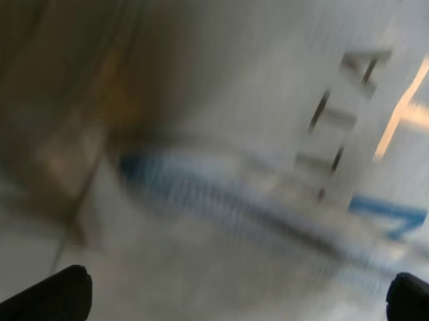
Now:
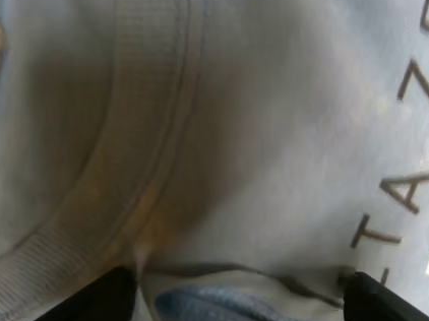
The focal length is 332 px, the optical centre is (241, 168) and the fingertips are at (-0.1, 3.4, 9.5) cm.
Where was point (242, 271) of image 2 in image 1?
[206, 144]
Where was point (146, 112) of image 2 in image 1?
out of view
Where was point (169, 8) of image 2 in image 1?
out of view
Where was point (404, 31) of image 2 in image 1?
out of view
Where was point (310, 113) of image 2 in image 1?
out of view
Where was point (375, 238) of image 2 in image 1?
[333, 117]
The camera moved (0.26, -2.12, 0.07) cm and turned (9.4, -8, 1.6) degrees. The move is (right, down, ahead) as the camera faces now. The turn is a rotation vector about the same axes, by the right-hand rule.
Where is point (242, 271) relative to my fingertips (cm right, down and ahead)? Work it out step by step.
Same point in image 1: (206, 144)
Lens distortion: small
Corrected for the turn = (206, 144) rotated by (-9.4, 8, -1.6) degrees = (253, 199)
Parallax in y = 199 − 271 = -72 px
Pixels from centre = 199 − 168 = 31 px
Depth = (focal length × move down − pixels from centre × move ahead) / parallax = (332 × (-2.12) − 31 × 0.07) / (-72) = (-703.84 − 2.17) / (-72) = -706.01 / (-72) = 9.8 cm
Right of the camera = (x − centre x) × depth / focal length = (242 − 241) × 9.8 / 332 = 0.0 cm
Down from the camera = (y − centre y) × depth / focal length = (271 − 168) × 9.8 / 332 = 3.0 cm
Offset = (right, down, depth) − fingertips = (0.0, 3.0, 9.8) − (-0.1, 3.4, 9.5) = (0.1, -0.4, 0.3) cm
If I closed now, would that point be between the fingertips? yes
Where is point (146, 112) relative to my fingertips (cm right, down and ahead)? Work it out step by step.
Same point in image 1: out of view, so can't triangulate
Depth by eye ≈ 8.4 cm
Right of the camera = (x − centre x) × depth / focal length = (146 − 241) × 8.4 / 332 = -2.4 cm
Down from the camera = (y − centre y) × depth / focal length = (112 − 168) × 8.4 / 332 = -1.4 cm
Offset = (right, down, depth) − fingertips = (-2.4, -1.4, 8.4) − (-0.1, 3.4, 9.5) = (-2.3, -4.8, -1.1) cm
If I closed now, would that point be between the fingertips? no
